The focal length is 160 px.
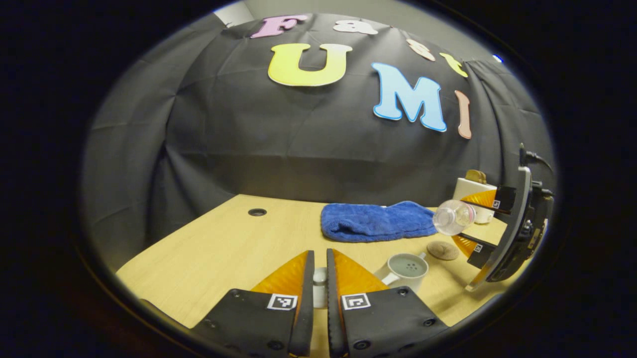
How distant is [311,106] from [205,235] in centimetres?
56.7

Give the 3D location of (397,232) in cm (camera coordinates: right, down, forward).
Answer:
(20.4, 14.5, 36.1)

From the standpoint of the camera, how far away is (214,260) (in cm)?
21.5

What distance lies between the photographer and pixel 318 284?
3.54 inches

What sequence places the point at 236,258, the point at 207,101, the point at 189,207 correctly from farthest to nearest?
the point at 189,207 > the point at 207,101 > the point at 236,258

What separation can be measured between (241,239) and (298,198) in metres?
0.333

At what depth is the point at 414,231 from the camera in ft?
1.187

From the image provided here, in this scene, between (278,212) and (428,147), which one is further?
(428,147)

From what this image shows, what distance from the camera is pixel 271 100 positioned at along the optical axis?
49.4 centimetres

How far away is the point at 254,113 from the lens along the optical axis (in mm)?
497

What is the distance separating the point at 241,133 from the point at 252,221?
0.361 meters

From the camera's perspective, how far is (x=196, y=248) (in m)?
0.231

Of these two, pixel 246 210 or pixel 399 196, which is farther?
pixel 399 196

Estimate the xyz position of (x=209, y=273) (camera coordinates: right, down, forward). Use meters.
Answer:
(-0.183, 0.171, 0.178)

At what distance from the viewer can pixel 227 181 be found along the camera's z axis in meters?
0.577

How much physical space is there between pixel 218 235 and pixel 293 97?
558 mm

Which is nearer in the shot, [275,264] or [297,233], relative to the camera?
[275,264]

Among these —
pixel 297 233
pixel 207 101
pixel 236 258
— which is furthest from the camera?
pixel 207 101

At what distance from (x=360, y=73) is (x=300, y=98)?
0.285 metres

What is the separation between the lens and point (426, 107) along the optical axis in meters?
0.501

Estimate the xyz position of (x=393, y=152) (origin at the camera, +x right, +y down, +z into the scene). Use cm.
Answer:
(29.2, -13.8, 56.7)

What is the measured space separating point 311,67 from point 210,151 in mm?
546

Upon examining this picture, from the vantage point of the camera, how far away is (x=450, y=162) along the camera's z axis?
56.9 centimetres
